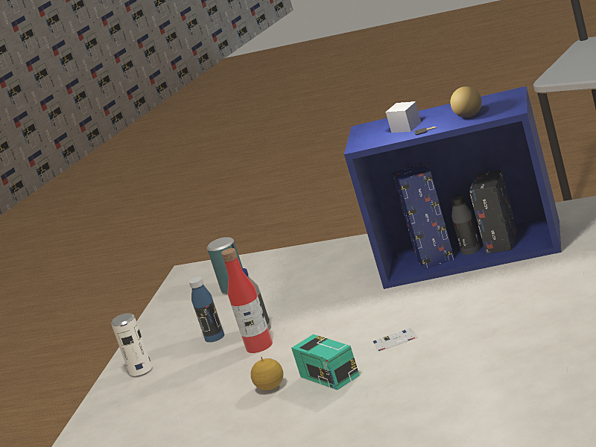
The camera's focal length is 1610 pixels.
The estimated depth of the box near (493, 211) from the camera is 3.49 m.
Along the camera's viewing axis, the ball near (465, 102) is 3.39 m out.
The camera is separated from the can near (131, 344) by 3.47 m.
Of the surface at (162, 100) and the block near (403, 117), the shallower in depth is the block near (403, 117).
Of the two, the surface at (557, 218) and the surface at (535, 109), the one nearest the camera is the surface at (557, 218).
